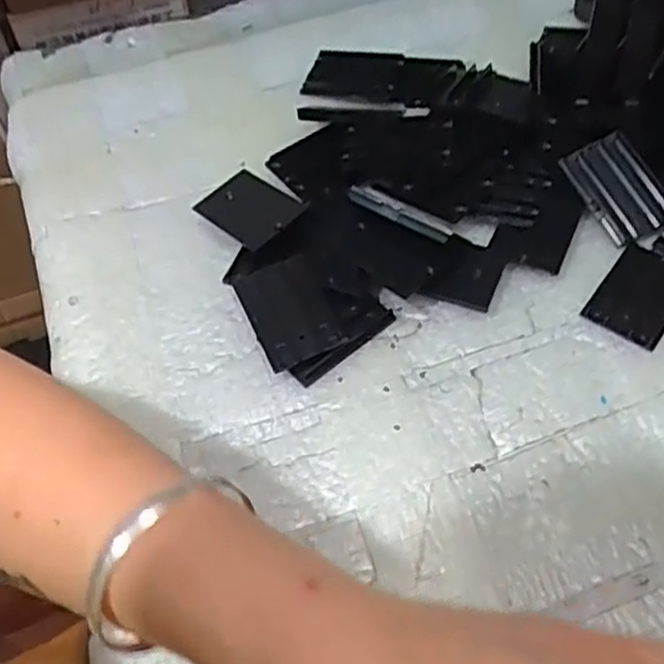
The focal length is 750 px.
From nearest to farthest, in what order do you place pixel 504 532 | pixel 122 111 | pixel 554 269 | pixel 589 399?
pixel 504 532 → pixel 589 399 → pixel 554 269 → pixel 122 111

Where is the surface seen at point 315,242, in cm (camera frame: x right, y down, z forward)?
(-0.8, -4.3, 35.9)

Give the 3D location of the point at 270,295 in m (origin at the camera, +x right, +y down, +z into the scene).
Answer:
(-0.029, -0.017, 0.349)

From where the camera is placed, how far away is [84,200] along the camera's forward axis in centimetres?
39.2

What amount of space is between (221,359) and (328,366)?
49mm

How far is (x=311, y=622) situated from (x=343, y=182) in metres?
0.248

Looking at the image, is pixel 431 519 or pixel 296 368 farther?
pixel 296 368

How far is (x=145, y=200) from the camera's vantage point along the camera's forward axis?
0.397 meters

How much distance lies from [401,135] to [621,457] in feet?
0.634

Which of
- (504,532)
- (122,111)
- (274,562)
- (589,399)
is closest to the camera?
(274,562)

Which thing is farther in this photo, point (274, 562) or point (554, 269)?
point (554, 269)

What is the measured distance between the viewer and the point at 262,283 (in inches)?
13.88

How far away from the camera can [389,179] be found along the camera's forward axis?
1.249 ft

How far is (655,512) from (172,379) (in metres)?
0.208

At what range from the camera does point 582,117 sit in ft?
1.315

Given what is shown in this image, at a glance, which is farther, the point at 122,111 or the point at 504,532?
the point at 122,111

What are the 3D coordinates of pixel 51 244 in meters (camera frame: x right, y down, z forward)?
(-0.145, -0.045, 0.387)

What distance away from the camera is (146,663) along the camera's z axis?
26.5 cm

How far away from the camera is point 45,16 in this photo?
137.7cm

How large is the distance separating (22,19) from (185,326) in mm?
1316

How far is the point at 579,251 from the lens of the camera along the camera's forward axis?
1.189 feet

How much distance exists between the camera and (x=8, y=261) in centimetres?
97.7

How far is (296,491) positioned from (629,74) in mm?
279
